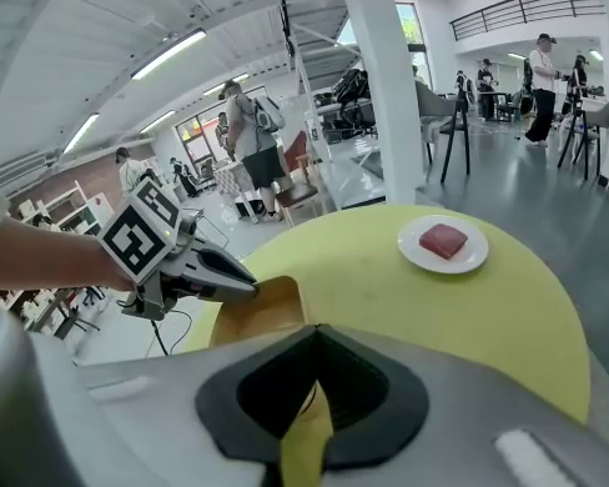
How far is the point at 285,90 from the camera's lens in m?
3.95

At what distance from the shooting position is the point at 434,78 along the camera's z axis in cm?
359.6

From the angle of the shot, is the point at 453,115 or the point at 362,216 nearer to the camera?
the point at 362,216

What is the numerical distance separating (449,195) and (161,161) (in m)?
6.32

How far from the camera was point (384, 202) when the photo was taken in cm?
156.0

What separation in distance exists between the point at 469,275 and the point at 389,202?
1.35 meters

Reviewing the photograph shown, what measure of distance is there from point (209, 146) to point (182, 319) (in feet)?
14.80

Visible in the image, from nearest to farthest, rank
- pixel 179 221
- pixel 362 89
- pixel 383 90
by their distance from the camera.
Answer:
1. pixel 179 221
2. pixel 383 90
3. pixel 362 89

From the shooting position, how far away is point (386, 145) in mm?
1132

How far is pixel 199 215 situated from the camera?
1758 millimetres

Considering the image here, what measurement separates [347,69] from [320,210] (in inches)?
61.09

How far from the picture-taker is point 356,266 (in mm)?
302

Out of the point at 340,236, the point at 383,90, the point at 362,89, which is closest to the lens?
the point at 340,236

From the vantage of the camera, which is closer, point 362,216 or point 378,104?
point 362,216

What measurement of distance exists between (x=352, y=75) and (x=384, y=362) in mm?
1521

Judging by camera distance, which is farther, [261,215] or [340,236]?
[261,215]

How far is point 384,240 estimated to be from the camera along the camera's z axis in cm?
32.4

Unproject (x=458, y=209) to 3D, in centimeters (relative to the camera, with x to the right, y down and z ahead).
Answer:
(92.0, -19.7, 90.7)

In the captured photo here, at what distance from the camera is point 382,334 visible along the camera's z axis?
204 mm

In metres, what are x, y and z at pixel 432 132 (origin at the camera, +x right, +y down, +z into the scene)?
(0.943, -0.819, 1.082)

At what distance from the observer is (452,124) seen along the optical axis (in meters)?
0.94

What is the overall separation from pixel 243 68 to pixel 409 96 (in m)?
4.04

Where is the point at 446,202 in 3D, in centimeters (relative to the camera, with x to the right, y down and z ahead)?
(90.0, -25.1, 99.4)
